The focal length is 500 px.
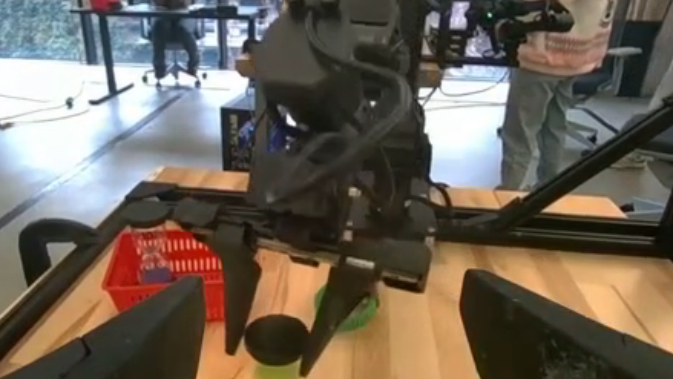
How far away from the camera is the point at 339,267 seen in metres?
0.32

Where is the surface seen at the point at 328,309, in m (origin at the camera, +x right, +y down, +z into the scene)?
(-0.005, 0.078, 0.322)

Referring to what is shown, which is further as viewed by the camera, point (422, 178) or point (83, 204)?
point (83, 204)

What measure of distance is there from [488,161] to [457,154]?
7.92 inches

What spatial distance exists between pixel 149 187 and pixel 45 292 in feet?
0.89

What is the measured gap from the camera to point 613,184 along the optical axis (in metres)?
2.79

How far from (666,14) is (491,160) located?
1.96 m

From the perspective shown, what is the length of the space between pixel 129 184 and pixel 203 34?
2300mm

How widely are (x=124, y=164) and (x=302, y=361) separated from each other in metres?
3.09

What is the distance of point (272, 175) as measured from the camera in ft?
0.97

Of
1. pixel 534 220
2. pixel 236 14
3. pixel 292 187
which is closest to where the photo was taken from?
pixel 292 187

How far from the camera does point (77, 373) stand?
2.33 inches

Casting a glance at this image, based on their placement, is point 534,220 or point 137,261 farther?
point 534,220

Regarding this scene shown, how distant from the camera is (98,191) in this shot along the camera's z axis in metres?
2.75

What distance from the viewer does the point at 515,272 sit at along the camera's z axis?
2.035 ft

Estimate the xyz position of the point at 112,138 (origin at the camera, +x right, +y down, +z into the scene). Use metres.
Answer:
(-1.644, -0.372, 3.526)

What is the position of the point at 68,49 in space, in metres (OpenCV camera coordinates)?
(-2.639, -1.375, 4.698)

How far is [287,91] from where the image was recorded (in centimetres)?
30.0

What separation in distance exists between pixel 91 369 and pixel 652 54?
15.617ft

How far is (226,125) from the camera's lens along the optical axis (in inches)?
102.07

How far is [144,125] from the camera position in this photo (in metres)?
3.85

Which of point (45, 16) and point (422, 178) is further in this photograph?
point (45, 16)

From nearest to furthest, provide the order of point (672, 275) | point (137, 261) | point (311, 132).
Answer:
point (311, 132) → point (137, 261) → point (672, 275)
